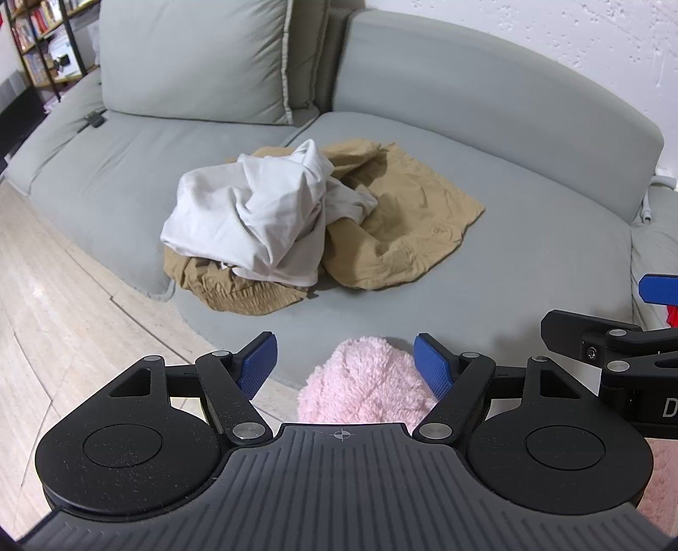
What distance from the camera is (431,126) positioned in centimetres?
74.2

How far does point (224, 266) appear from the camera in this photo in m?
0.389

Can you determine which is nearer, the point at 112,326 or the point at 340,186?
the point at 340,186

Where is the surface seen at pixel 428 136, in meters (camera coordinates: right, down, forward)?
(0.201, -0.321, 0.720)

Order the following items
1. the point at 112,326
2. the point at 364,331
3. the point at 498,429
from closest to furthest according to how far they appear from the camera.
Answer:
the point at 498,429, the point at 364,331, the point at 112,326

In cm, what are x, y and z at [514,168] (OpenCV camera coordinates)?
(40.7, -23.6, 66.8)

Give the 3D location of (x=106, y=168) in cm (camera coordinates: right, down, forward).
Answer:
(-66.4, -27.0, 65.5)

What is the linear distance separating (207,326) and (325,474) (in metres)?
0.480

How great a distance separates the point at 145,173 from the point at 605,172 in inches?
45.49

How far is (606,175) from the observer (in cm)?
58.6

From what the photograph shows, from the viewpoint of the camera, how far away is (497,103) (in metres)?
0.638

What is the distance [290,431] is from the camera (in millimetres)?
61

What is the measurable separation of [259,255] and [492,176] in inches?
22.60

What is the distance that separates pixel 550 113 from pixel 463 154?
261mm

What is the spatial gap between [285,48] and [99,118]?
2.631 ft

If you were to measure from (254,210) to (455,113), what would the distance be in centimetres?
63.5

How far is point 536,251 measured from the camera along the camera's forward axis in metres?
0.517

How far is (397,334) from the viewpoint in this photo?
410mm

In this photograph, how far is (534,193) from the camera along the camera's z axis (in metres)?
0.615

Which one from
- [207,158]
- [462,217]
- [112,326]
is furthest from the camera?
[112,326]

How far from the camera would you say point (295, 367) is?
402mm

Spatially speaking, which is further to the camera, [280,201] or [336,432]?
[280,201]

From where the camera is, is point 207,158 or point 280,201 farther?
point 207,158
